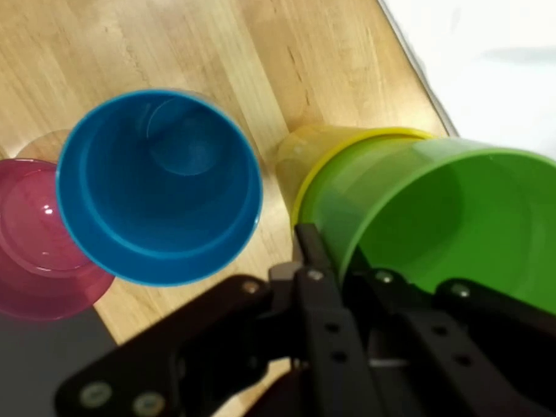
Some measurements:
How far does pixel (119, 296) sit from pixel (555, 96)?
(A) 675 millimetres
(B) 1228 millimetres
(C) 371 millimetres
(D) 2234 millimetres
C
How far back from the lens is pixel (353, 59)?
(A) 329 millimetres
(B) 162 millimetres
A
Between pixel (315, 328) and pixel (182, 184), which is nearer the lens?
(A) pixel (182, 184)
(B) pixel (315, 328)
B
